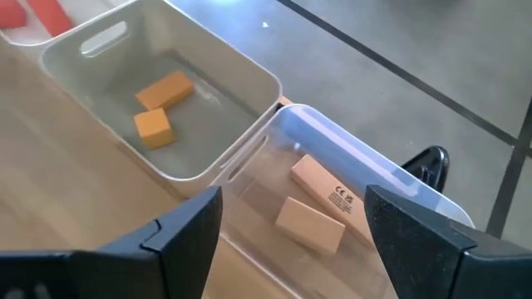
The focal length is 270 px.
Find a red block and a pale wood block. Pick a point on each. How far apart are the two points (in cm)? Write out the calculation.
Red block: at (51, 16), depth: about 33.8 cm
Pale wood block: at (312, 228), depth: about 25.3 cm
Offset in the image plane: about 40.0 cm
Depth offset = 33.8 - 25.3 = 8.5 cm
Distance = sqrt(offset in the image plane^2 + depth offset^2) = sqrt(40.0^2 + 8.5^2) = 40.9 cm
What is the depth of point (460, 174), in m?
1.379
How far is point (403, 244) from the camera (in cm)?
8.0
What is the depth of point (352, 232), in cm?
28.4
